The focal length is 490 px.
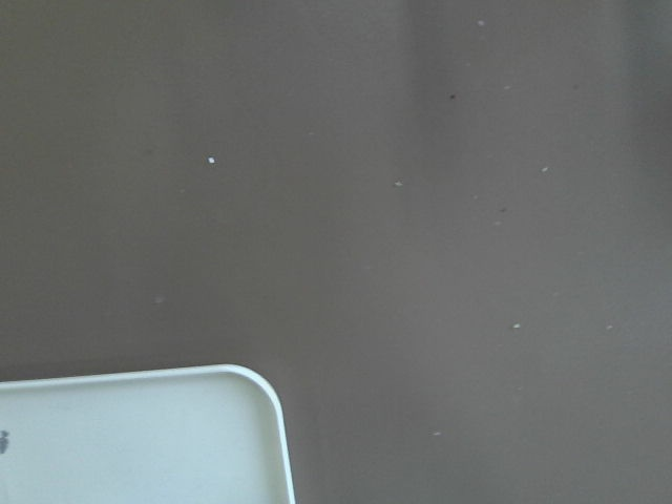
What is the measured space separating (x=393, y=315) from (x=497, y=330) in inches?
2.51

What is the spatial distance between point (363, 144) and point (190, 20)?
4.93 inches

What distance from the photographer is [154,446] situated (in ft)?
1.053

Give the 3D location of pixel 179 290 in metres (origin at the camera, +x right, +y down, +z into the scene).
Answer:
(-0.100, 0.025, 0.307)

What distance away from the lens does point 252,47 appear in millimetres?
285

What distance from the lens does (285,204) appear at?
295 mm

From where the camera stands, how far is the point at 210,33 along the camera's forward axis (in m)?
0.285

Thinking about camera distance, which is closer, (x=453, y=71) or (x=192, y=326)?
(x=453, y=71)

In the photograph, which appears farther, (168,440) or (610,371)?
(168,440)

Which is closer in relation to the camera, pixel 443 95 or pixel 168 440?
pixel 443 95

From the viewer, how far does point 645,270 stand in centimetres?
28.5

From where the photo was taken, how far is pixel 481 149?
283mm

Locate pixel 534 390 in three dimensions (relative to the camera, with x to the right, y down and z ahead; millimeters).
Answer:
(122, 86, 299)

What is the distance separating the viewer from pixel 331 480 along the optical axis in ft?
1.036

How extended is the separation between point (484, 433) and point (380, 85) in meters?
0.222

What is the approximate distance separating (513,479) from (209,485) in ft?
0.648

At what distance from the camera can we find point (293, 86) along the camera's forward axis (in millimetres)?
286

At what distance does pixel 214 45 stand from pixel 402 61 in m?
0.111

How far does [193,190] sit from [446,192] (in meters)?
0.153

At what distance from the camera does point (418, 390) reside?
304 mm

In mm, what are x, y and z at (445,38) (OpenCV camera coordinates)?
(62, -121, 277)
